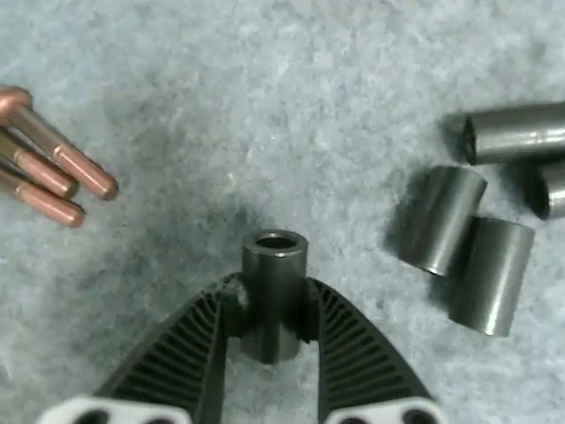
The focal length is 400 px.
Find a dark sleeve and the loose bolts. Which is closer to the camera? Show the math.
Dark sleeve: at (274, 265), depth ≈ 10.5 cm
Loose bolts: at (57, 172), depth ≈ 17.5 cm
Comparison: 10.5 < 17.5
Closer: dark sleeve
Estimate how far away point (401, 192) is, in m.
0.15
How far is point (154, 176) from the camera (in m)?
0.17
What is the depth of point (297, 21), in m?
0.17
